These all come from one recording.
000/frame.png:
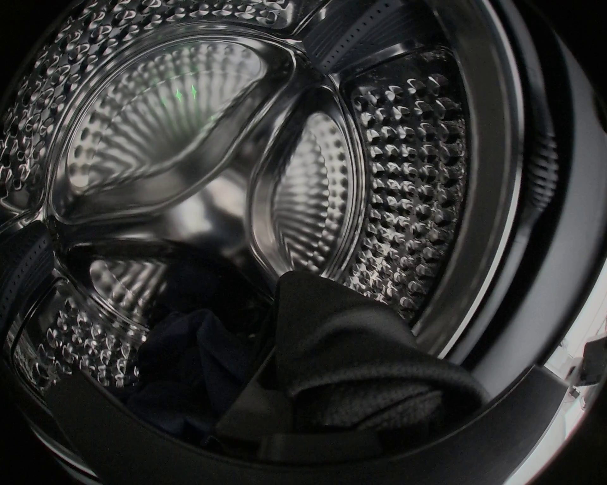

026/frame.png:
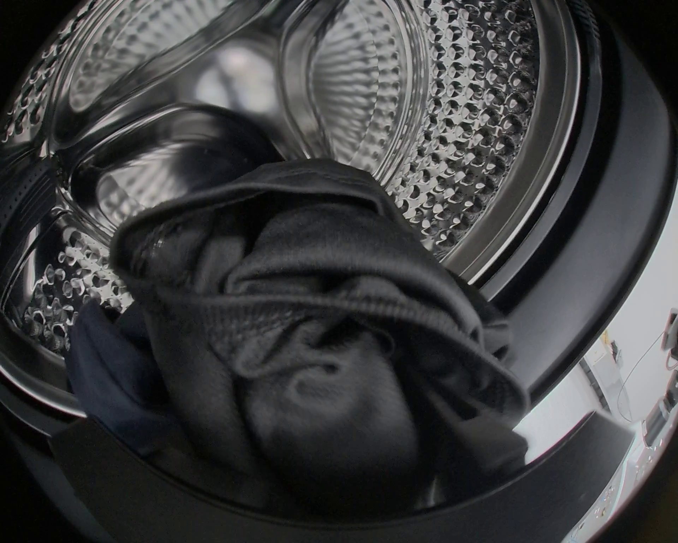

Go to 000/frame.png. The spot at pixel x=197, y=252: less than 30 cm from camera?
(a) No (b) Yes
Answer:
b
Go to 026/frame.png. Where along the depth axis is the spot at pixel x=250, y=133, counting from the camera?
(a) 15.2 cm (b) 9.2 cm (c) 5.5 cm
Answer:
a
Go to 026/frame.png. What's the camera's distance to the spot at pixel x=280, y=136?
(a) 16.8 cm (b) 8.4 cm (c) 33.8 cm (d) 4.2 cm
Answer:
a
